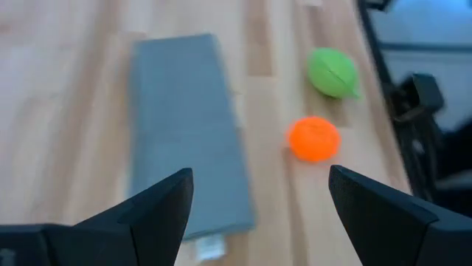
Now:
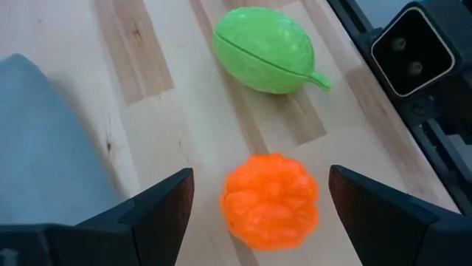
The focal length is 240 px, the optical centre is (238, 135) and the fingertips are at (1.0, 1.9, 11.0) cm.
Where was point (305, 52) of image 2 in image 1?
[353, 78]
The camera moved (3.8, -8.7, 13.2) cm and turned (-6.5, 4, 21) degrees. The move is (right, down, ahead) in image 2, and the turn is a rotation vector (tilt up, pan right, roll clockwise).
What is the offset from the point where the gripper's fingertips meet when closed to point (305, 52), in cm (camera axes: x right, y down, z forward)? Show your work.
Match in image 1: (353, 78)
Lens distortion: small
With the camera's turn undone = (353, 78) rotated by (6.5, -4, -21) degrees = (305, 15)
Shift in y = 15 − 52 = -37 px
Pixels from centre = 15 − 135 = -120 px
Depth = (focal length × move down − pixels from centre × move ahead) ÷ shift = (240 × (-8.7) − (-120) × 13.2) ÷ (-37) = (-2088 − (-1584)) ÷ (-37) = -504 ÷ (-37) = 13.6 cm
Right of the camera = (x − centre x) × depth ÷ focal length = (305 − 238) × 13.6 ÷ 240 = 3.8 cm
Down from the camera = (y − centre y) × depth ÷ focal length = (52 − 135) × 13.6 ÷ 240 = -4.7 cm
Offset = (right, down, depth) − fingertips = (3.8, -4.7, 13.6) − (1.0, 1.9, 11.0) = (2.8, -6.6, 2.6) cm
Would closing now pinch that exact spot? no
